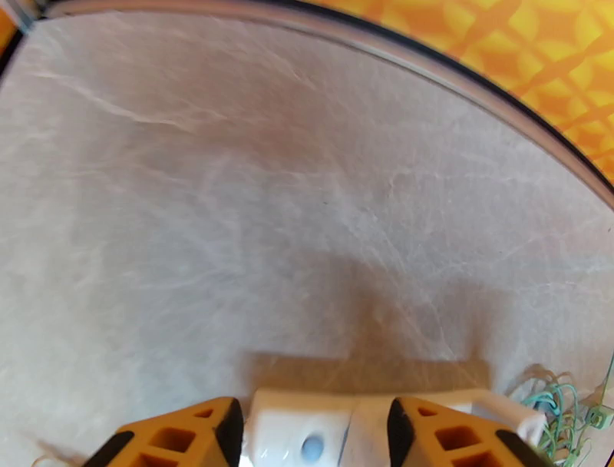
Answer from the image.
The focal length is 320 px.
**Give me the depth of the spot at pixel <490, 182>. (Unit: millimeters)**
225 mm

**What's the depth to the spot at pixel <470, 401>? (Unit: millimeters)**
183 mm

**From the socket strip at <295, 439>, how far is the spot at pixel <565, 230>? (Unit: millimeters)**
316 mm

**I want to know how far the spot at pixel <490, 182> is from the spot at pixel <242, 28>. (Unit: millimeters)**
226 mm

**Estimate the camera's range to the socket strip at <295, 439>. (Unit: millimeters)**
163 mm

